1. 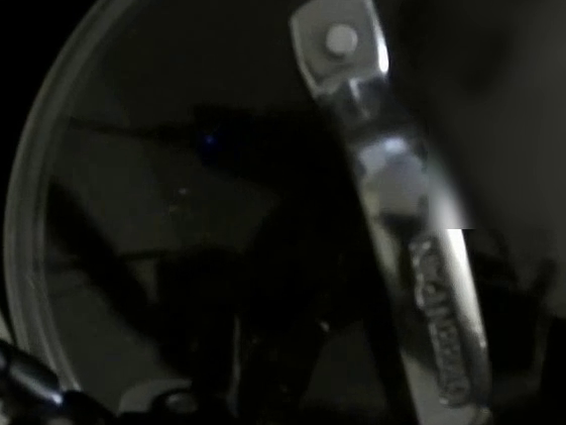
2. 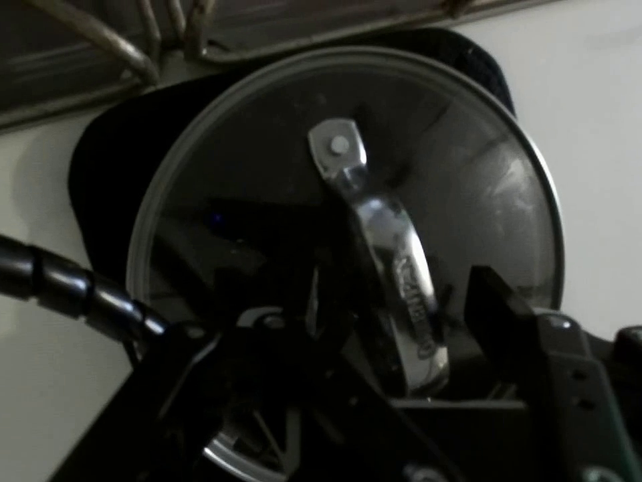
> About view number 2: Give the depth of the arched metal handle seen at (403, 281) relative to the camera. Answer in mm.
146
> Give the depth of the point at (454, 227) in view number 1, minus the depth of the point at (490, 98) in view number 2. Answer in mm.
-54
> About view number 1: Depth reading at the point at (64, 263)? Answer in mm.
172
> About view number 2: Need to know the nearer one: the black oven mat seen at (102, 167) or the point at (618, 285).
black oven mat seen at (102, 167)
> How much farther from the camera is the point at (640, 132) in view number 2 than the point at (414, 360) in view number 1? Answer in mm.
97
